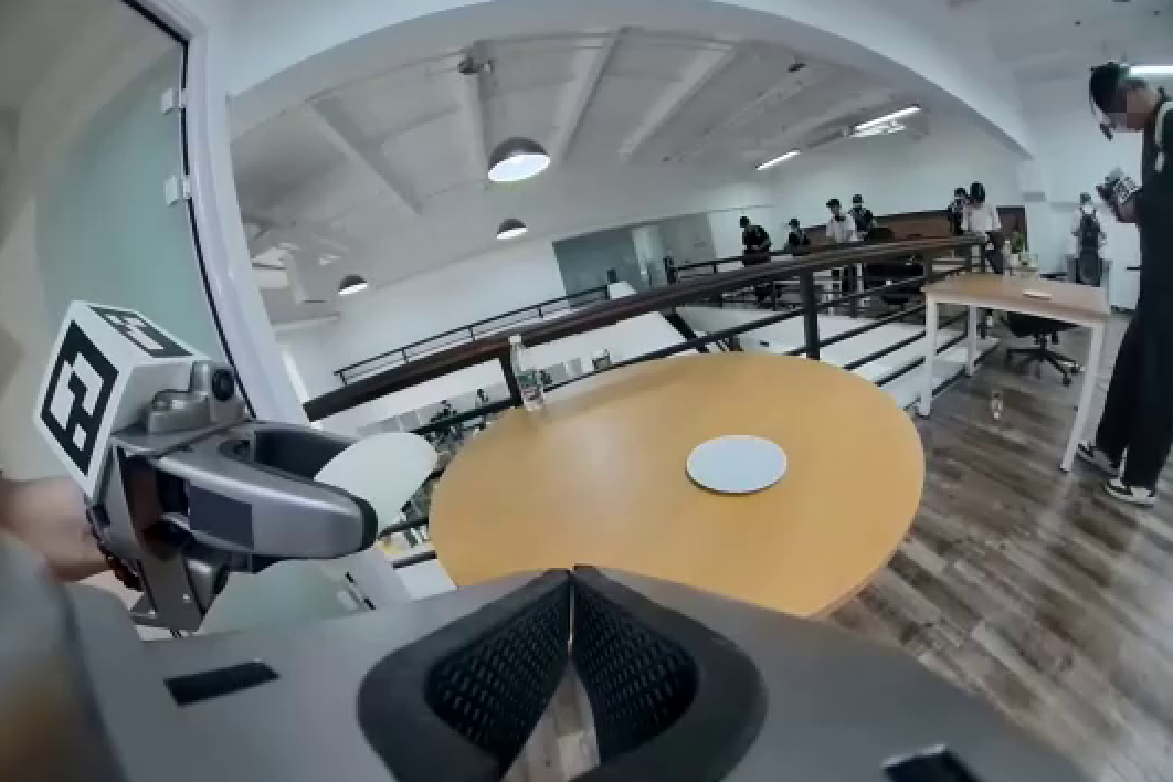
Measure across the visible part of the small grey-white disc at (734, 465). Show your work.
Actual size ≈ 16.2 cm
Endpoints: (685, 465), (787, 465)
Size in the image = 787 - 685 = 102 px
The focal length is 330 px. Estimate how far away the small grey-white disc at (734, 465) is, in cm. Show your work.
Distance = focal length × actual size / size in the image = 330 × 16.2 / 102 = 52.4 cm
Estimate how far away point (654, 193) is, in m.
6.20
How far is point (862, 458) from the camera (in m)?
0.42
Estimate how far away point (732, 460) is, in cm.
51.4
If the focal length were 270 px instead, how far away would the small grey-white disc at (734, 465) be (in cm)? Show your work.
Distance = focal length × actual size / size in the image = 270 × 16.2 / 102 = 42.9 cm
